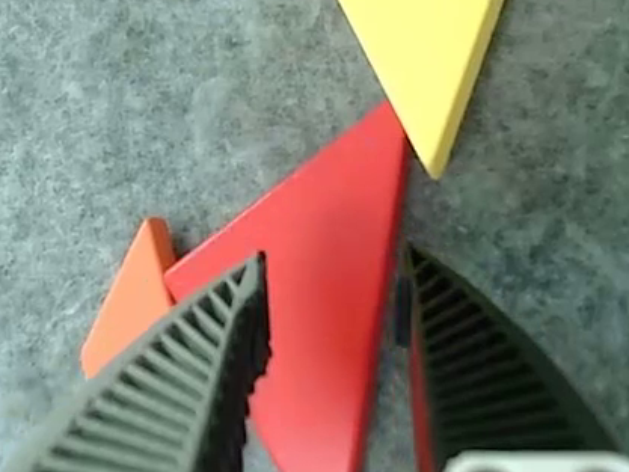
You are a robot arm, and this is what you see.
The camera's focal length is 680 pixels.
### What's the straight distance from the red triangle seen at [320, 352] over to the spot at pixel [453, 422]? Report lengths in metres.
About 0.058 metres.

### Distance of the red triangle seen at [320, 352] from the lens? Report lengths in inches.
About 5.6 inches.

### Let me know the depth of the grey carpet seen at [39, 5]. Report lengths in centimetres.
About 18.0 centimetres.

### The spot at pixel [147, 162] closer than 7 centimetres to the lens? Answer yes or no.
No.

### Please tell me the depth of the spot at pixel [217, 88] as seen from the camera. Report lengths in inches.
About 6.4 inches.

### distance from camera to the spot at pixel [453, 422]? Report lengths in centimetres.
About 8.8 centimetres.

